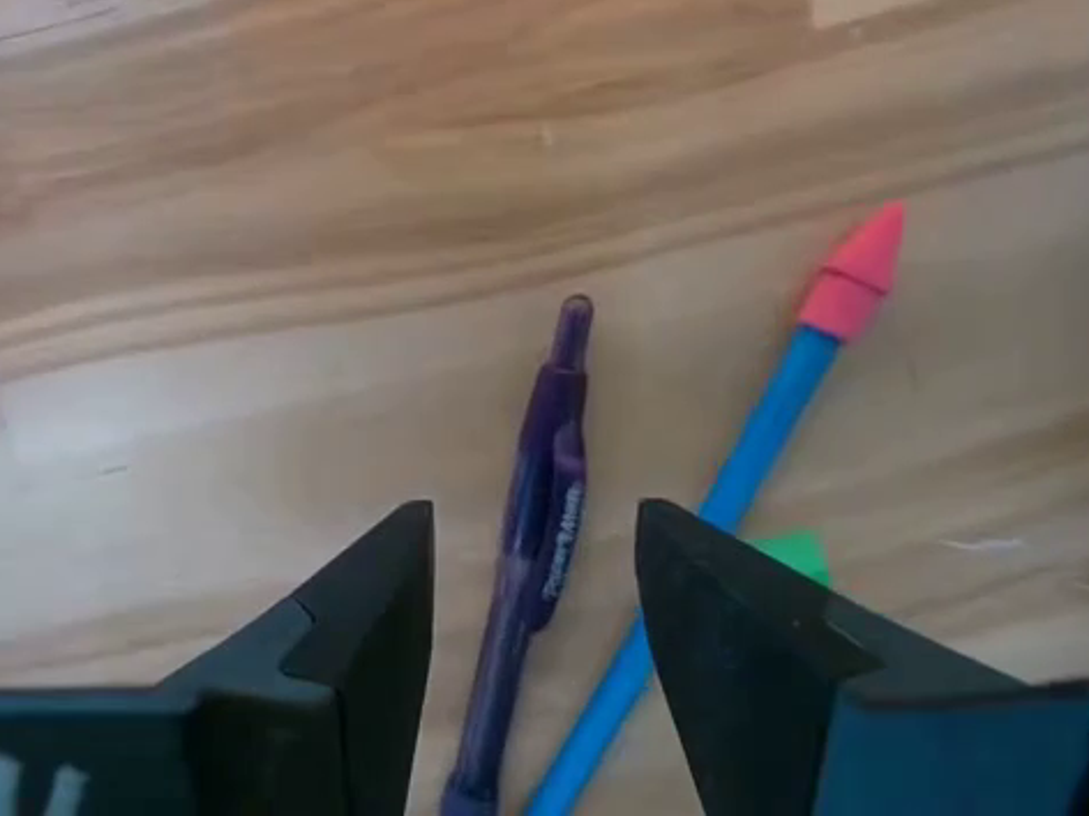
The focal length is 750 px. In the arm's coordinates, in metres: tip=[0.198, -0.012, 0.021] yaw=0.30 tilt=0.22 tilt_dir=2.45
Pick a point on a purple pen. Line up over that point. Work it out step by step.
Purple pen: pixel (545, 505)
Where the gripper would land: (552, 473)
Gap right in the image ≈ -0.001 m
Gap up in the image ≈ -0.007 m
Image right, in the arm's axes = (cos(yaw), sin(yaw)) = (cos(0.30), sin(0.30)) = (0.955, 0.296)
Image up, in the arm's axes = (-sin(yaw), cos(yaw)) = (-0.296, 0.955)
Move = gap right · image right + gap up · image up = -0.001 · (0.955, 0.296) + (-0.007) · (-0.296, 0.955) = (0.001, -0.007) m
Target = tip + move = (0.198, -0.012) + (0.001, -0.007) = (0.199, -0.019) m
Distance to move = √(0.001² + (-0.007)²) = 0.007 m
Lined up to begin with (within 0.02 m)? 0.007 < 0.02, so yes
